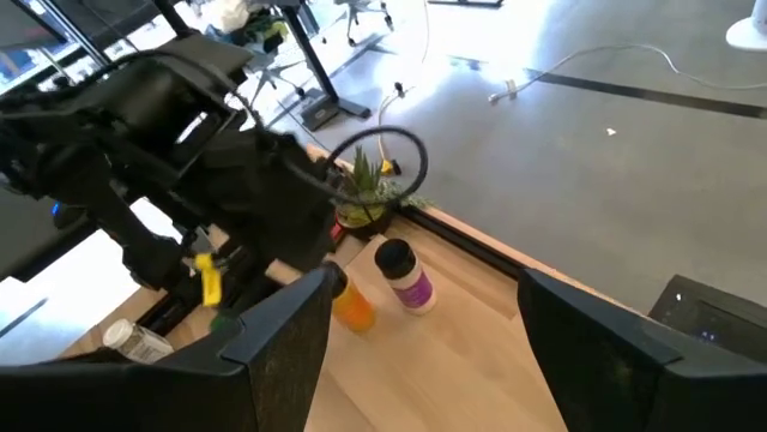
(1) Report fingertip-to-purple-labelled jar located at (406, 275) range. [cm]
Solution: 35.3
